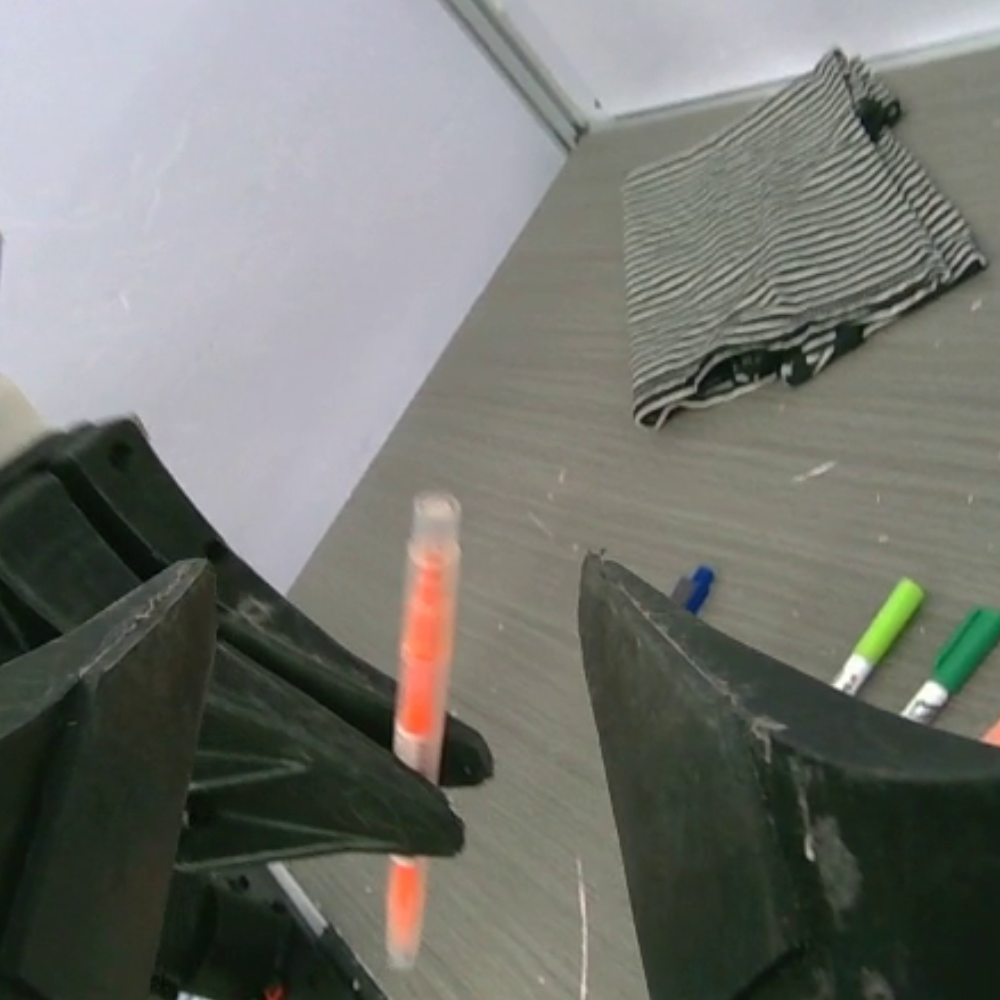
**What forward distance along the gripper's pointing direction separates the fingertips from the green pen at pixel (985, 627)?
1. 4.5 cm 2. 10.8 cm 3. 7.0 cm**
2

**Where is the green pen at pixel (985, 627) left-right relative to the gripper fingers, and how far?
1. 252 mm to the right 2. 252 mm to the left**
1

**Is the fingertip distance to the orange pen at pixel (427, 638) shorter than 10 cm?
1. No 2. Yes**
2

